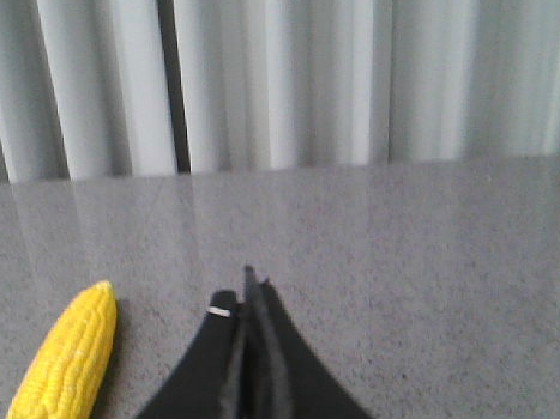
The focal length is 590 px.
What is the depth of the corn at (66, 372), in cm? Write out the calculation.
Physical size ≈ 5.1 cm
Edge pixels: (32, 360), (102, 386)
Apparent size = √((102 − 32)² + (386 − 360)²) = 75 px
Distance from the camera = focal length × physical size ÷ apparent size = 590 × 5.1 ÷ 75 = 40.1 cm
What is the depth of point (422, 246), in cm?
59.8
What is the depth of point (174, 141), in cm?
82.9
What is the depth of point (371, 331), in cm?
48.0
